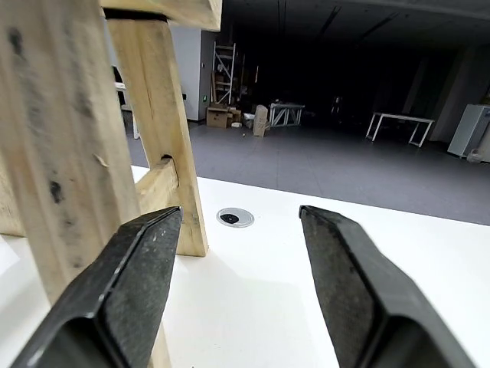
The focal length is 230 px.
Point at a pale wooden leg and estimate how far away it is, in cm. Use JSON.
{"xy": [143, 45], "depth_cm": 17.1}
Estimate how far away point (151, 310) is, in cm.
7.1
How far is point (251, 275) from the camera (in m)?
0.248
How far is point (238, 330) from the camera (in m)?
0.193
